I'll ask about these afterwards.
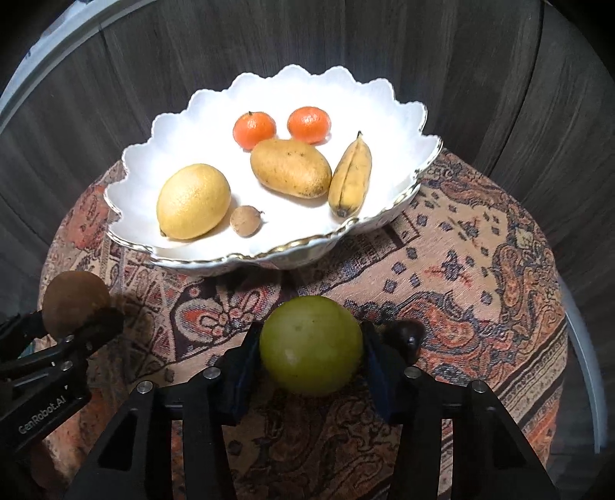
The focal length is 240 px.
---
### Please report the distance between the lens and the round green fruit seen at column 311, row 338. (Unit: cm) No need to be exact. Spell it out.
Nine centimetres.

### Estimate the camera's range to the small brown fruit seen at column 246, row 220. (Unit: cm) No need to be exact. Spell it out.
Sixteen centimetres.

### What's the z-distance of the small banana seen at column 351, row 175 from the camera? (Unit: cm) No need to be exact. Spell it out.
Sixteen centimetres.

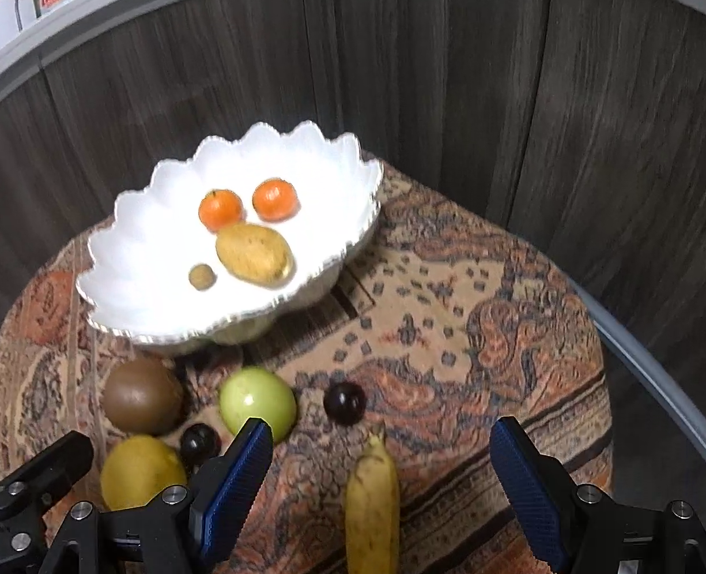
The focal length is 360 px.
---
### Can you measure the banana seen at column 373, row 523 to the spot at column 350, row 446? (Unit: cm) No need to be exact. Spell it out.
Six centimetres.

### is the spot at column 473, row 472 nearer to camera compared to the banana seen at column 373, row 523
No.

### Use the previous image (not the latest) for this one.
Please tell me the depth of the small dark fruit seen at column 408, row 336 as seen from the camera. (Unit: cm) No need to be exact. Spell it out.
Twelve centimetres.

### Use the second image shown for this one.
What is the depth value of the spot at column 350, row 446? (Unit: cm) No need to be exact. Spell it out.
Twenty-one centimetres.

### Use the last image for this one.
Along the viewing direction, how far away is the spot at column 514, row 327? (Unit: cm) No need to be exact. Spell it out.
Twenty-five centimetres.

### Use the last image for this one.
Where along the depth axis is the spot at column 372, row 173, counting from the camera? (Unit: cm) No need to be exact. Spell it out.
Twenty-nine centimetres.

